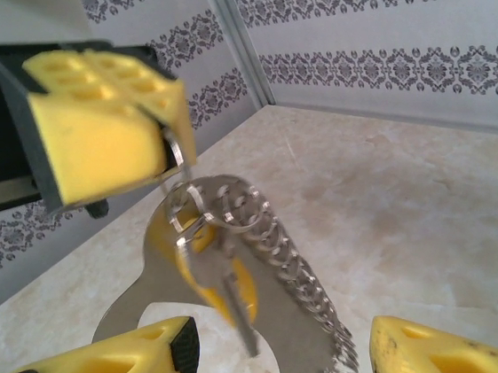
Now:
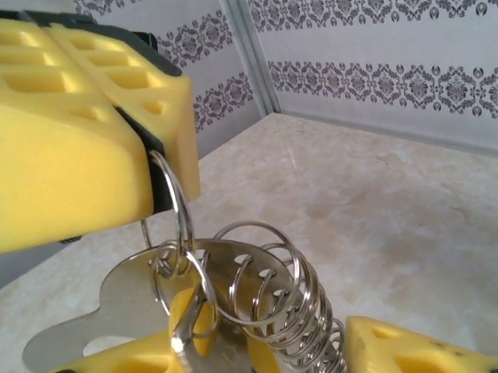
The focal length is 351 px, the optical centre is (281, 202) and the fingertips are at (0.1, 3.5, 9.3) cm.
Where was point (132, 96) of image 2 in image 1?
[146, 97]
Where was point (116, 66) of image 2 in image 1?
[132, 77]
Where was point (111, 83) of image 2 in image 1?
[131, 90]
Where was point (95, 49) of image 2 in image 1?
[116, 66]
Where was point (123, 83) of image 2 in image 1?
[139, 89]
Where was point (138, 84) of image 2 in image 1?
[148, 89]
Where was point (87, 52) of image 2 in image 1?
[112, 69]
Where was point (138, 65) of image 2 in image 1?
[146, 75]
